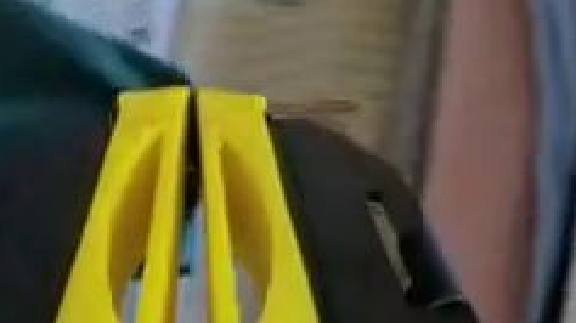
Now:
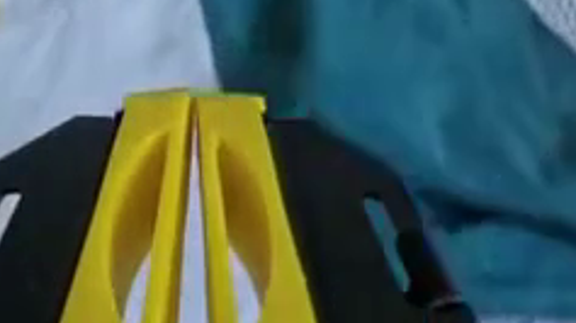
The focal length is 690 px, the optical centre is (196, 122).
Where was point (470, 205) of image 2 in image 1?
out of view
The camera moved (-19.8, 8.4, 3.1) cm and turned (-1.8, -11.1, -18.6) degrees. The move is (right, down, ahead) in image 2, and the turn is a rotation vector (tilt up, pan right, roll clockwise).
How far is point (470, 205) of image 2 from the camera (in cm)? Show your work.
Same point in image 1: out of view, so can't triangulate
Depth ≈ 25.4 cm
